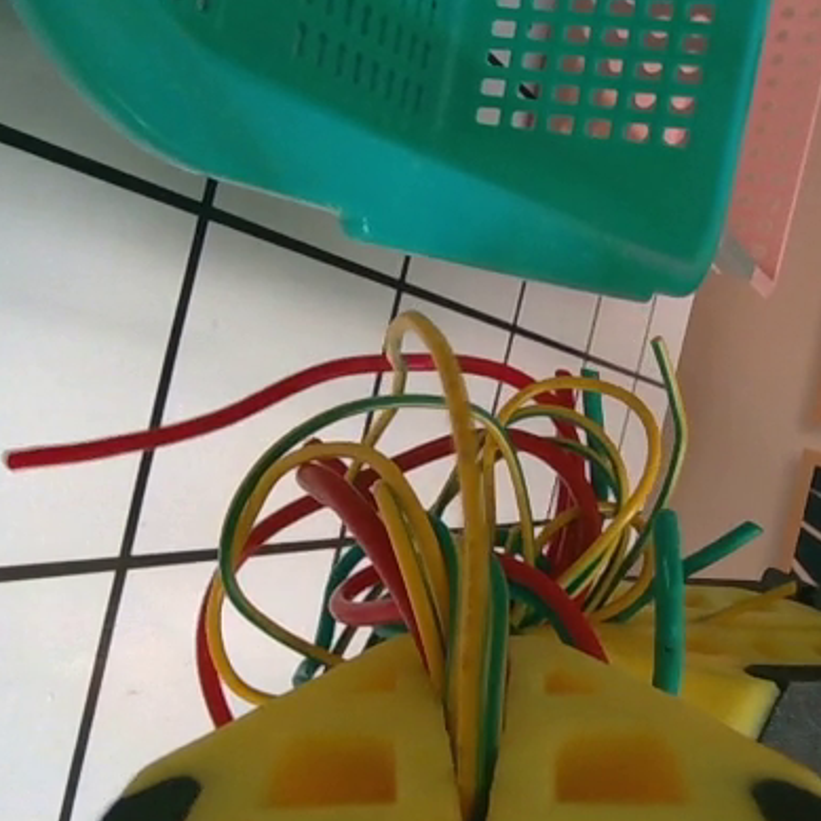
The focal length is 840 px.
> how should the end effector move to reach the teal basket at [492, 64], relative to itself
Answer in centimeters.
1 centimeter right, then 4 centimeters up, then 26 centimeters forward
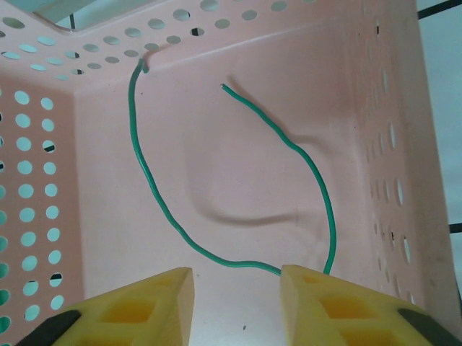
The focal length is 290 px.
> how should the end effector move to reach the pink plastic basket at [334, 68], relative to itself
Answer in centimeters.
5 centimeters right, then 6 centimeters up, then 8 centimeters forward
